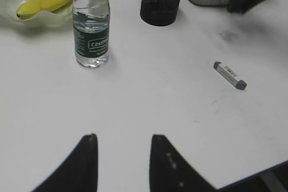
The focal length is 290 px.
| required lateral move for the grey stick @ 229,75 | right |
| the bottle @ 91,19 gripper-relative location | 4.3 cm to the left; 0.5 cm up; 32.9 cm forward |
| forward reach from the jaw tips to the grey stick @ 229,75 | 35.9 cm |
